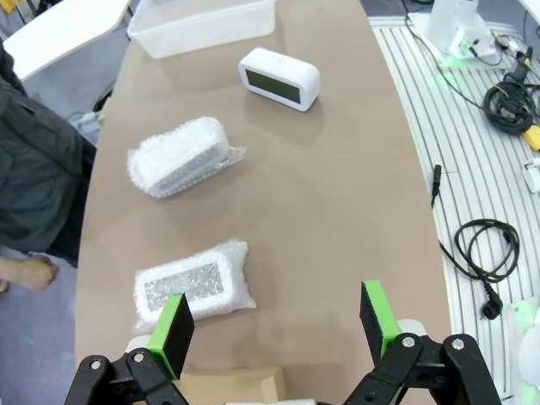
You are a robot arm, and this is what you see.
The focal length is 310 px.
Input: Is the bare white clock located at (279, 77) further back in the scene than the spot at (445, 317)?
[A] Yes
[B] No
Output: A
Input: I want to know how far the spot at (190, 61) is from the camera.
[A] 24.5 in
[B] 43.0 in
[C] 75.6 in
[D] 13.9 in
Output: A
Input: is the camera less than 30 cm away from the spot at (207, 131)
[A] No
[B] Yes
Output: A
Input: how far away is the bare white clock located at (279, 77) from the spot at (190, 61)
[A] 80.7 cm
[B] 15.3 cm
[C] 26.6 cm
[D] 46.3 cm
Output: C
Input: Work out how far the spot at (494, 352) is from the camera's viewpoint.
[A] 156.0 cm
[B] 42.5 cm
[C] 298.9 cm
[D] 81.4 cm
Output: B
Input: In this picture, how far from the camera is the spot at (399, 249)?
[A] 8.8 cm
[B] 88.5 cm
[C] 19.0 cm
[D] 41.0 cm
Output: D
